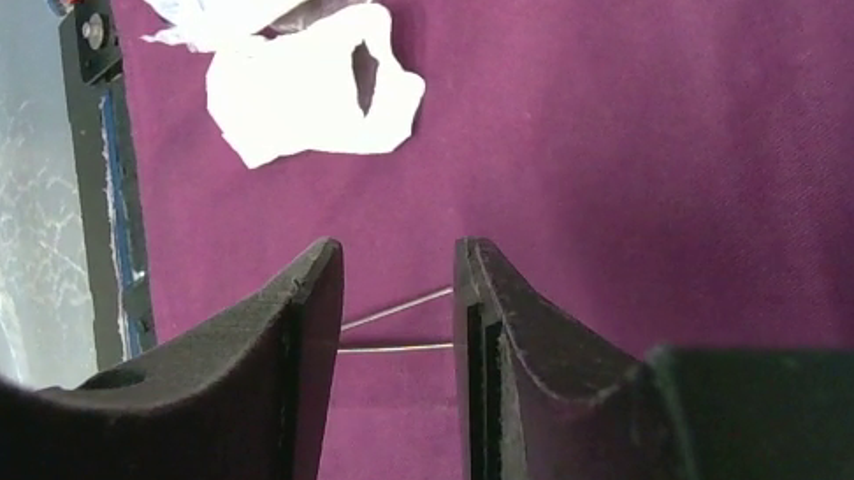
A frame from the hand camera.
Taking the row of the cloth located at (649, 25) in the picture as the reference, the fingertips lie below it.
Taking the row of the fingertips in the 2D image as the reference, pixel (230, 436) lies below it.
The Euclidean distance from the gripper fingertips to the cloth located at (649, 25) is 7.8 centimetres.
